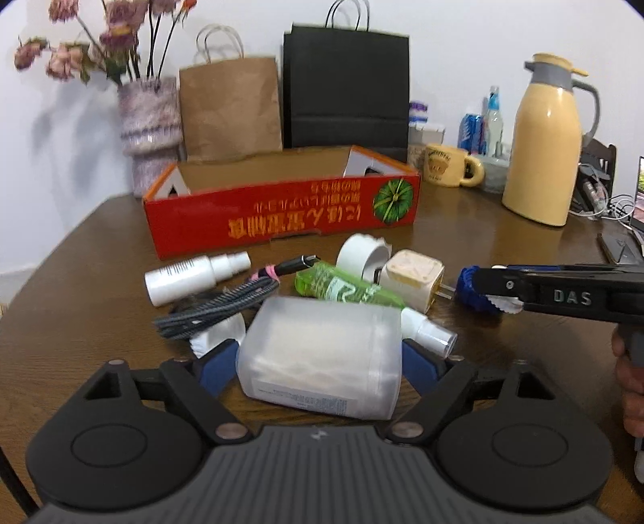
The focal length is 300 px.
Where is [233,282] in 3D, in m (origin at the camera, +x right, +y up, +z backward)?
(-0.080, -0.013, -0.268)

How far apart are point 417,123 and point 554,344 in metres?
0.555

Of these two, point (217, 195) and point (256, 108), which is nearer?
point (217, 195)

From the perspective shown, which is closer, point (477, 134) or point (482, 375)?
point (482, 375)

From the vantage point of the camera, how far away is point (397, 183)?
13.67 inches

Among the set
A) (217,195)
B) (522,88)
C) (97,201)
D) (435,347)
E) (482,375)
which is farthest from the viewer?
(522,88)

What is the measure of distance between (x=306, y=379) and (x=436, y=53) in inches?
33.15

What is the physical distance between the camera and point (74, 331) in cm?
19.7

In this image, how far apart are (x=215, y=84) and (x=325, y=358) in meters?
0.595

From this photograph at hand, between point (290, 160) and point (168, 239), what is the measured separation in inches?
11.59

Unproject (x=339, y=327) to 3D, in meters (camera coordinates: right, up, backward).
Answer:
(0.009, -0.028, -0.142)

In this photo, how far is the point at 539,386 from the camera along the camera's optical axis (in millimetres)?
71

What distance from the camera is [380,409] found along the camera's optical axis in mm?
123

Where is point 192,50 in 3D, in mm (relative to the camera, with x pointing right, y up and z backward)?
(-279, 475, -483)

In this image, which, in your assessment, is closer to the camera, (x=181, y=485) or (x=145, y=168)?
(x=181, y=485)

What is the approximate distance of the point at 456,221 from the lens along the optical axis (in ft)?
1.349

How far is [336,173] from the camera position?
0.554 meters

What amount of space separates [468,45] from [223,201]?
32.41 inches

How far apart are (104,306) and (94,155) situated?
21.34 inches

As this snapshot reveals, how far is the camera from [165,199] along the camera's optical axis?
0.899ft

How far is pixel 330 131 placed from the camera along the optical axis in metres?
0.555

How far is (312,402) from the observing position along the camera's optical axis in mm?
128

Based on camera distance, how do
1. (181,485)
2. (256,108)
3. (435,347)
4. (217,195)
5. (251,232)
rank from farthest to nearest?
(256,108), (251,232), (217,195), (435,347), (181,485)
